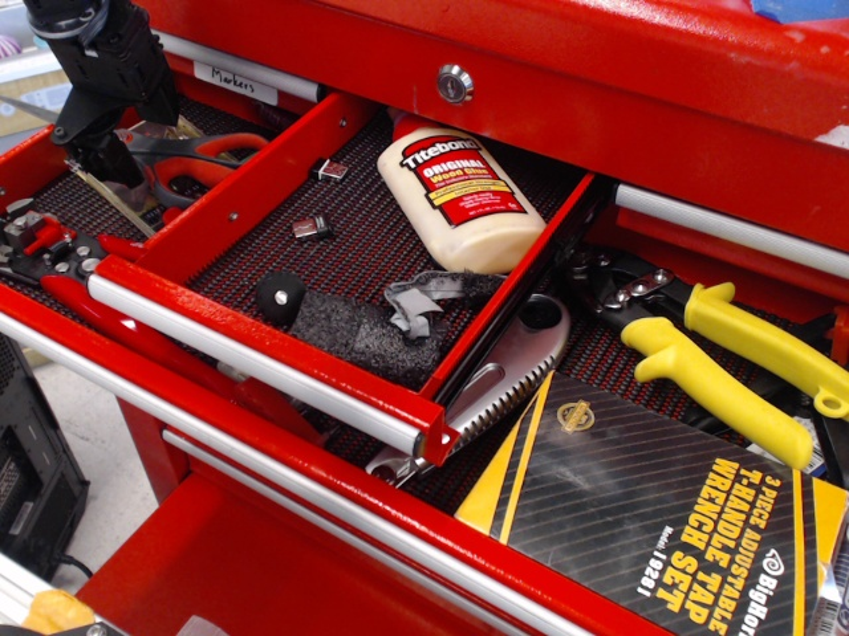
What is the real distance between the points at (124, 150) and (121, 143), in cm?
0.5
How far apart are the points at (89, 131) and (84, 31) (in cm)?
6.1
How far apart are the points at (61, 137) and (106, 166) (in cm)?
3.4
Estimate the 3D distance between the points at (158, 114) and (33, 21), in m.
0.111
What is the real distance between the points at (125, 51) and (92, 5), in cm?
2.6
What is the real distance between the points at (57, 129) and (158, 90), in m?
0.057
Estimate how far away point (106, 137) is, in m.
0.447
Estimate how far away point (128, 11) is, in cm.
41.0
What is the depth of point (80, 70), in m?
0.428
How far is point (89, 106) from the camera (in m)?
0.438
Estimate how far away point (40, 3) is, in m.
0.391
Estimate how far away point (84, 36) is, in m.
0.403
